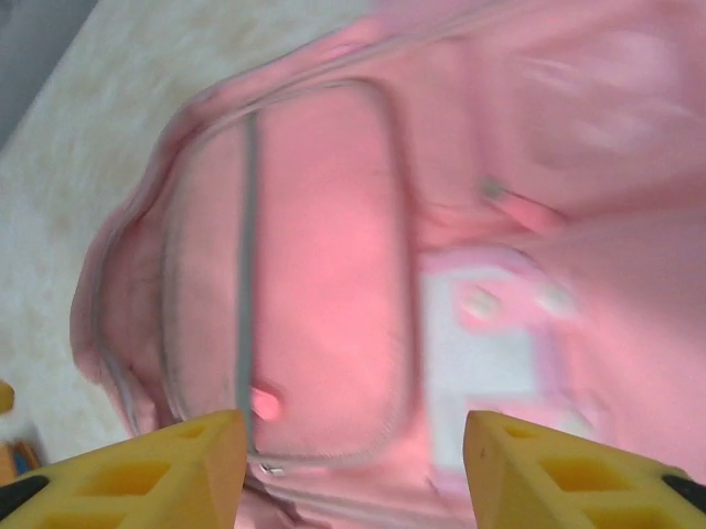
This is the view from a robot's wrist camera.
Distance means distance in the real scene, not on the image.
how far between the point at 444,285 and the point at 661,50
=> Best guess: 15.6 centimetres.
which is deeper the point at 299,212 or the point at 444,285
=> The point at 299,212 is more distant.
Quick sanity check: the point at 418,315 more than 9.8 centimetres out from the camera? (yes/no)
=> Yes.
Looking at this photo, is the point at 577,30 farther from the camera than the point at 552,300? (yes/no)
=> Yes.
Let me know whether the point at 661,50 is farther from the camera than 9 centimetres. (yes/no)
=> Yes.
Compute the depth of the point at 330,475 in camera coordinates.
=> Maybe 22.5 centimetres.
